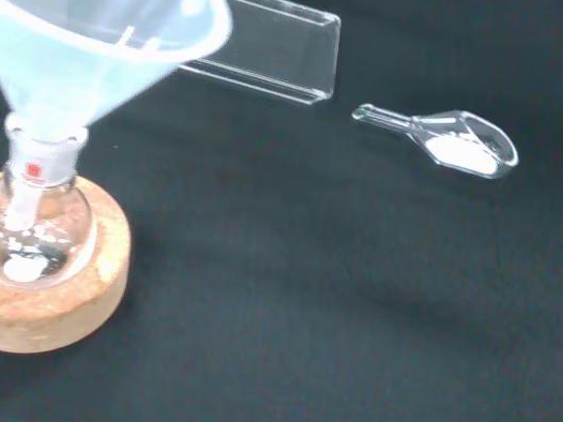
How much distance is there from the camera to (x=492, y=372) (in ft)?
1.08

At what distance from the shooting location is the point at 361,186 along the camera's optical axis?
1.269 ft

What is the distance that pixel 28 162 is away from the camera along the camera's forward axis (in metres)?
0.23

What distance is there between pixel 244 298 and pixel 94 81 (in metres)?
0.16

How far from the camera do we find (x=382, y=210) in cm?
37.9

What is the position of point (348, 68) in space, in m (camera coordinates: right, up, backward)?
(0.047, 0.100, -0.459)

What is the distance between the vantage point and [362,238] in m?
0.36

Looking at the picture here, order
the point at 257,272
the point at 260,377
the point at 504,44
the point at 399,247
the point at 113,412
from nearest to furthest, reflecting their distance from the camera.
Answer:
the point at 113,412
the point at 260,377
the point at 257,272
the point at 399,247
the point at 504,44

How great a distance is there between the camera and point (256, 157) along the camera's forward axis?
380mm

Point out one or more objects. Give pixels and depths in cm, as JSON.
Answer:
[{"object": "cloth", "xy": [305, 329], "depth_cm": 31.5}, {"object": "weighing funnel", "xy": [451, 144], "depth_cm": 41.3}, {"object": "small flask", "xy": [30, 235], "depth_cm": 24.9}]

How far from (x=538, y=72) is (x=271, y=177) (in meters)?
0.27

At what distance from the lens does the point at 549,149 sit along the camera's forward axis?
1.504 ft

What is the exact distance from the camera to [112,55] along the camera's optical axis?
6.95 inches

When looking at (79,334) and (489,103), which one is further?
(489,103)

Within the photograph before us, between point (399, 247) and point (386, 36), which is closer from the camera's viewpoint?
point (399, 247)

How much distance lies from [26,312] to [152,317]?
0.199 ft

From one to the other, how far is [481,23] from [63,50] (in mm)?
447

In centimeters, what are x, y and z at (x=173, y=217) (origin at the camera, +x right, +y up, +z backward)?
(-5.6, -0.4, -33.7)
